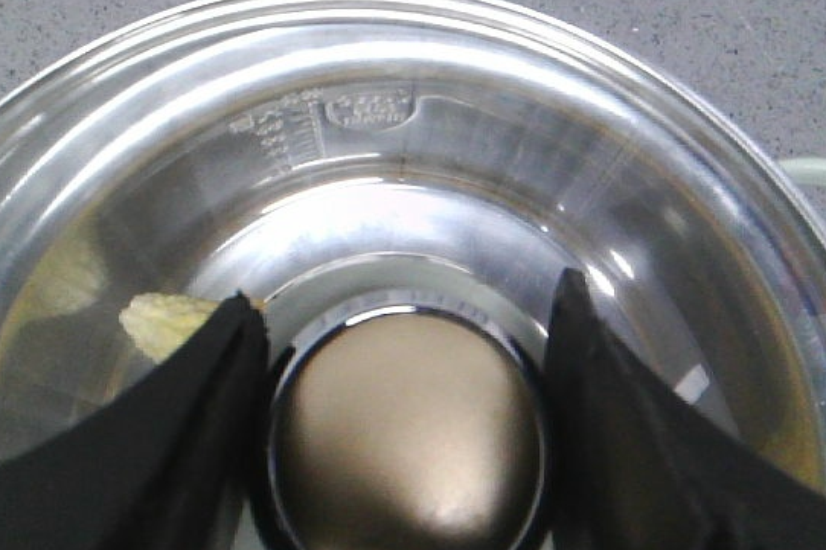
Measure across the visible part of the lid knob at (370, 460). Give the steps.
Physical size: about 3.8 cm
Opposite edges: (273, 492), (540, 406)
Apparent size = sqrt((540 - 273)^2 + (492 - 406)^2) = 281 px
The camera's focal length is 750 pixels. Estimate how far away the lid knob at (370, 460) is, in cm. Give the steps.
Distance = focal length * physical size / apparent size = 750 * 3.8 / 281 = 10.1 cm
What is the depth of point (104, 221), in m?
0.201
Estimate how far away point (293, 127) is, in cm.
22.3
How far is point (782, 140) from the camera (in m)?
0.349
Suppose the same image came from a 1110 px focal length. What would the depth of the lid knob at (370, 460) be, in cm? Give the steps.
Distance = focal length * physical size / apparent size = 1110 * 3.8 / 281 = 15.0 cm
